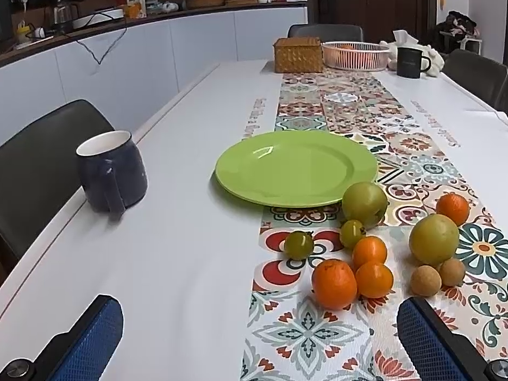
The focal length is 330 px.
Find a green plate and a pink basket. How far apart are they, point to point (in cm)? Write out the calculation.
Green plate: at (277, 169), depth ≈ 46.2 cm
Pink basket: at (340, 56), depth ≈ 102.3 cm
Difference in the image plane ≈ 51.0 cm
Depth difference = 102.3 - 46.2 = 56.1 cm
Distance = √(difference in the image plane² + depth difference²) = √(51.0² + 56.1²) = 75.8 cm
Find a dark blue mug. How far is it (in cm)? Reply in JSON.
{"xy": [111, 169], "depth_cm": 35.7}
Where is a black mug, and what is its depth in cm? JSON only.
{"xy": [409, 58], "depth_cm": 92.0}
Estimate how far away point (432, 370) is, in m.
0.080
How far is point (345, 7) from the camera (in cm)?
212.8
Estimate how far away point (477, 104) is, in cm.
72.9
